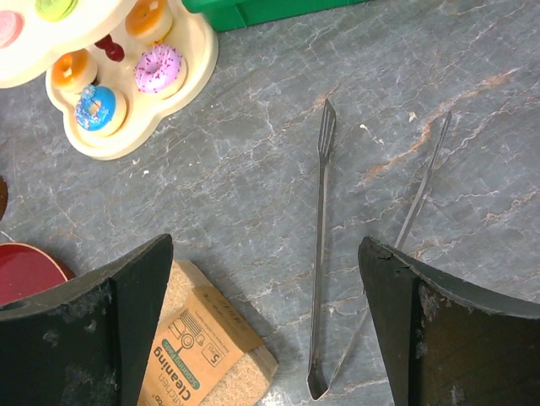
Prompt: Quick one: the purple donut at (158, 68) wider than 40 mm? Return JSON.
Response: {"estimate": true}

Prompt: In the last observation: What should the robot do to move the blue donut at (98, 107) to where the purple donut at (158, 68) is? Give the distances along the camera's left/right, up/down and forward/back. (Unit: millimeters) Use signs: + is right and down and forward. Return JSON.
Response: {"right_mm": 83, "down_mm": -44, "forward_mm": -15}

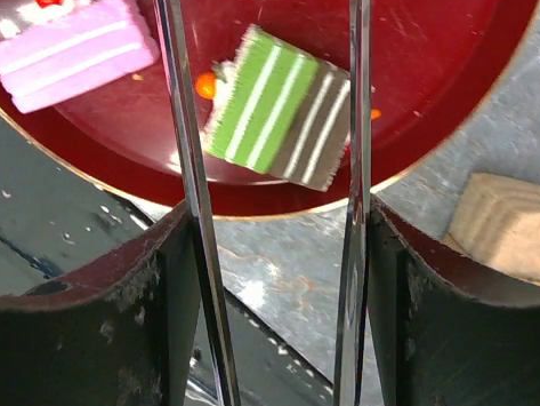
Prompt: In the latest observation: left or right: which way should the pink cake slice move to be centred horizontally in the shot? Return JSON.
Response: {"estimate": "right"}

